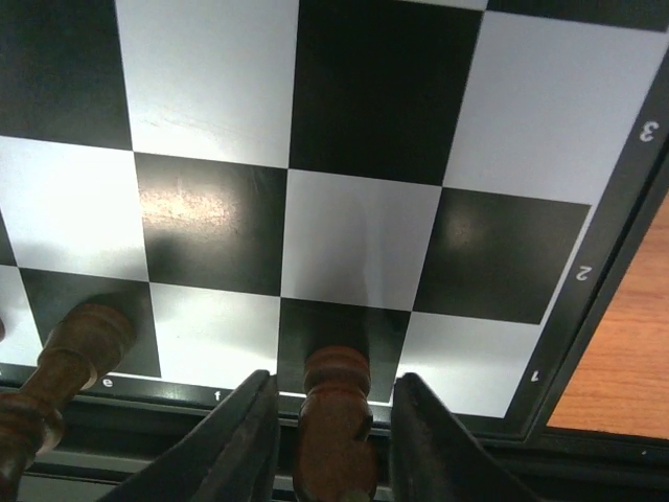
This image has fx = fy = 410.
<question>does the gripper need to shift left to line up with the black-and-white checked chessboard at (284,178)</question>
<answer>Yes.</answer>
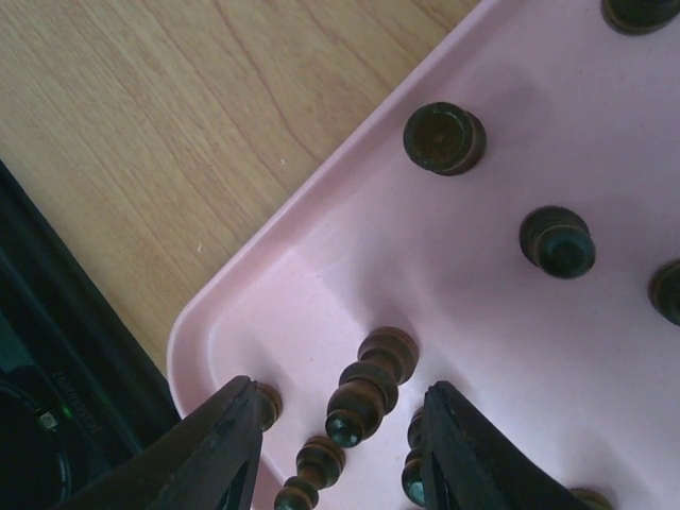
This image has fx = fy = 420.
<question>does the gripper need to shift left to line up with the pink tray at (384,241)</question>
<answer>No.</answer>
